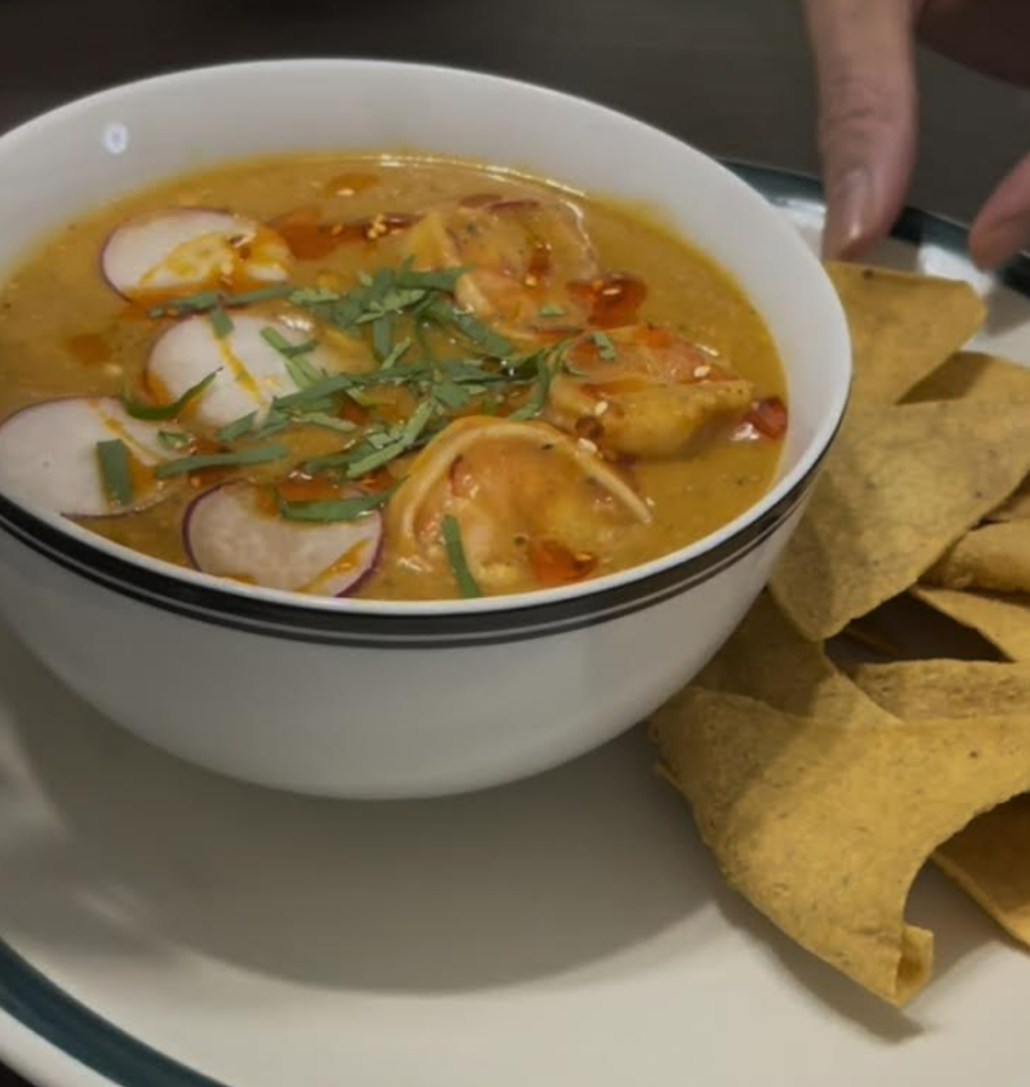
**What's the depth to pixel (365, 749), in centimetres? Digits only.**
36.0

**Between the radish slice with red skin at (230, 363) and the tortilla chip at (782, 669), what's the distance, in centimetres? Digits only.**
10.9

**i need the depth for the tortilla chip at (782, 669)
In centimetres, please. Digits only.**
41.9

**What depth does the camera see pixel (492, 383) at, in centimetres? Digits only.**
41.8

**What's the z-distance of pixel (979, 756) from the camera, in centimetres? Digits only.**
39.4

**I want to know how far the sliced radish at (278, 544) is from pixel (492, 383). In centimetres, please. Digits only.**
5.9

